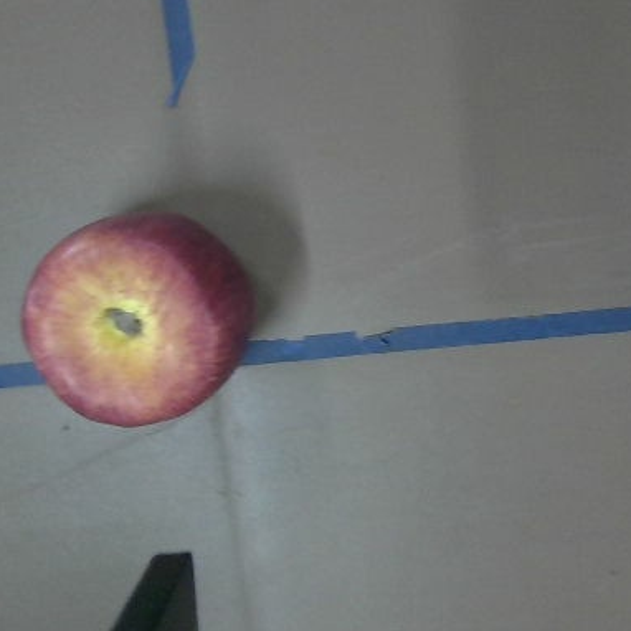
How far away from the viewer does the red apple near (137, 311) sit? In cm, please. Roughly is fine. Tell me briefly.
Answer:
The red apple near (137, 311) is at a depth of 25 centimeters.
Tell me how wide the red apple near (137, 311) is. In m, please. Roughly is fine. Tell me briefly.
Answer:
The red apple near (137, 311) is approximately 0.08 meters in width.
